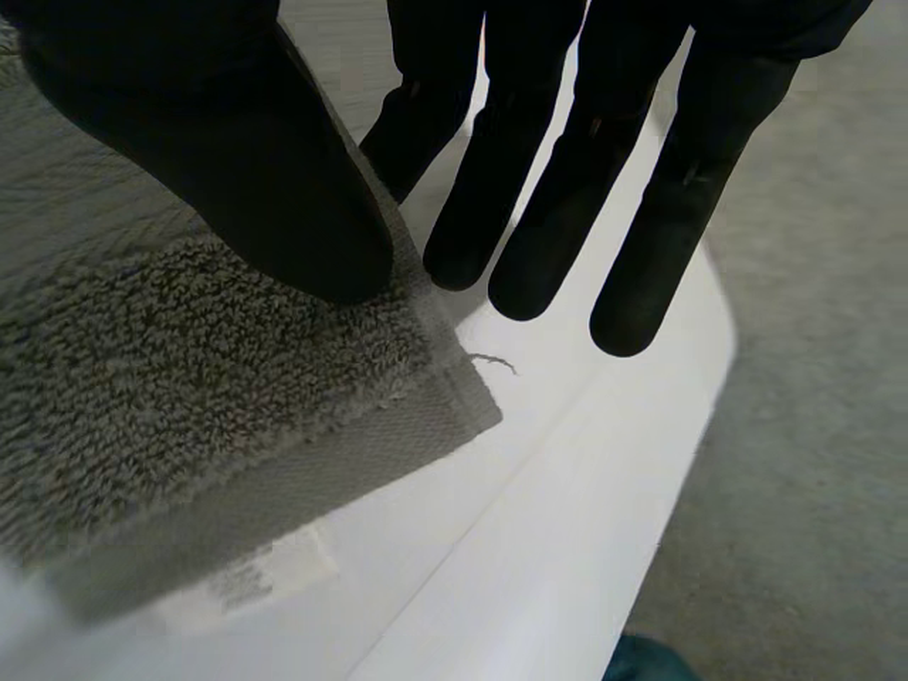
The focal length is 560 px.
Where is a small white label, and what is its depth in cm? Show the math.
Location: (285, 566)
Edge pixels: (166, 622), (324, 548)
Span in pixels = √((324 - 166)² + (622 - 548)²) = 174 px
Actual span ≈ 5.5 cm
Distance from the camera = focal length · actual span / span in pixels = 560 · 5.5 / 174 = 17.7 cm
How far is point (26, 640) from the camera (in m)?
0.136
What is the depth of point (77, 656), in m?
0.143
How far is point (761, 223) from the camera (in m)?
0.596
